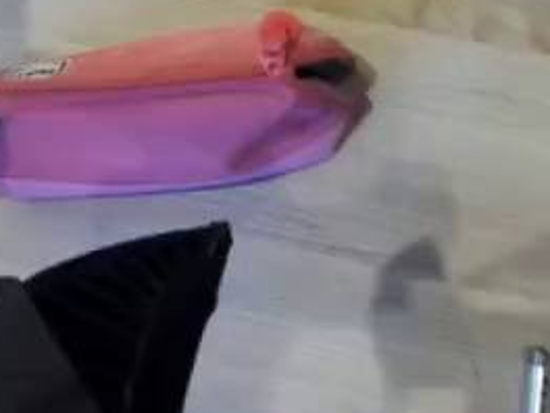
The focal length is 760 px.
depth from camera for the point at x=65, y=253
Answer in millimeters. About 475mm.
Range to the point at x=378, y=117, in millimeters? About 433mm.
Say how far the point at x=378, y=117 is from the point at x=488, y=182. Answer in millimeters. About 73mm.
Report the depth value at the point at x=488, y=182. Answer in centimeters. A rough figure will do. About 41cm.
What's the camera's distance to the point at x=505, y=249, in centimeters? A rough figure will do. About 41cm.
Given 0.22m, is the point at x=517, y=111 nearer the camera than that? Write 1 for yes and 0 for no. 0
